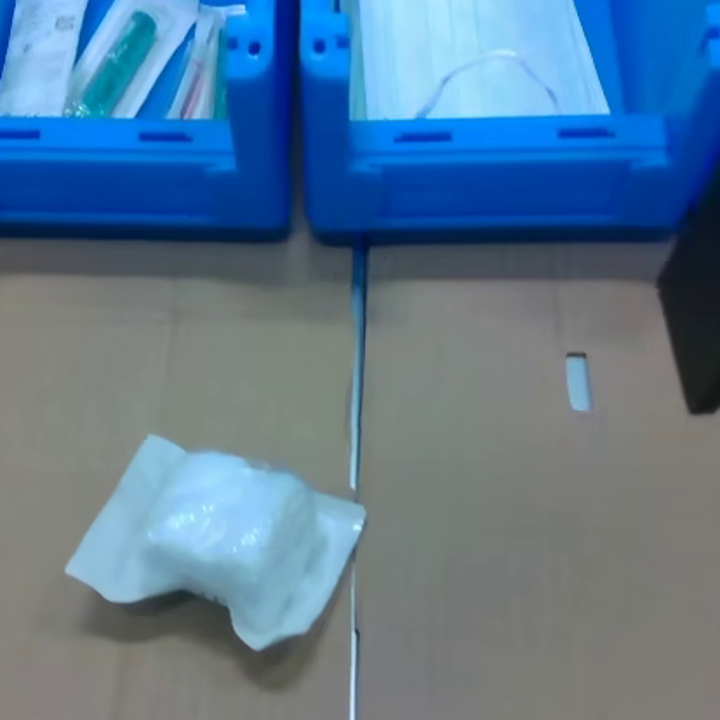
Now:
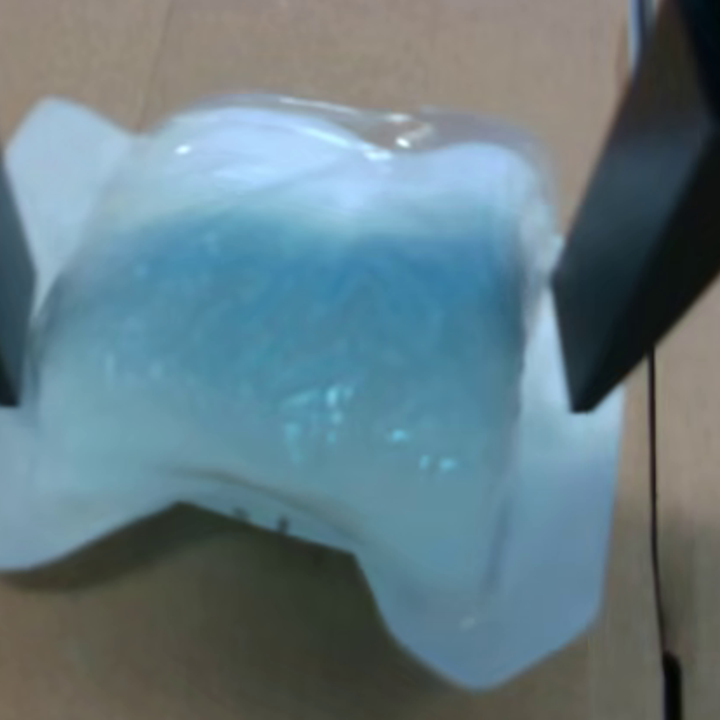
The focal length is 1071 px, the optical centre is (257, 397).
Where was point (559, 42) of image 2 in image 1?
[325, 382]
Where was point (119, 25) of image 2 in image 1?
[147, 398]
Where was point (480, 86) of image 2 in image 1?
[293, 406]
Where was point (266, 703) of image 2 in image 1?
[217, 648]
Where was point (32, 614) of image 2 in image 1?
[136, 628]
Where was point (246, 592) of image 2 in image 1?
[208, 613]
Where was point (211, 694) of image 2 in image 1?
[198, 648]
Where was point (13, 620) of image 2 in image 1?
[130, 631]
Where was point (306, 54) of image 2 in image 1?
[222, 401]
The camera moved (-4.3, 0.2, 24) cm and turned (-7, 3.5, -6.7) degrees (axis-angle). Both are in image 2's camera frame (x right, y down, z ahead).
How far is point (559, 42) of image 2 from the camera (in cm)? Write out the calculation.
Match in image 1: (325, 382)
Lens distortion: small
With the camera's turn undone = (325, 382) rotated by (7, -3.5, 6.7) degrees = (269, 255)
Shift in x = 269 − 559 = -290 px
Pixels from centre = 269 − 257 = 12 px
Depth = (focal length × move right − pixels from centre × move ahead) ÷ shift = (1071 × (-4.3) − 12 × 24) ÷ (-290) = (-4605.3 − 288) ÷ (-290) = -4893.3 ÷ (-290) = 16.9 cm
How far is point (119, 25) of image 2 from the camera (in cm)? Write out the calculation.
Match in image 1: (147, 398)
Lens distortion: small
With the camera's turn undone = (147, 398) rotated by (7, -3.5, 6.7) degrees = (88, 249)
Shift in y = 249 − 25 = 224 px
Pixels from centre = 249 − 397 = -148 px
Depth = (focal length × move down − pixels from centre × move ahead) ÷ shift = (1071 × 0.2 − (-148) × 24) ÷ 224 = (214.2 − (-3552)) ÷ 224 = 3766.2 ÷ 224 = 16.8 cm
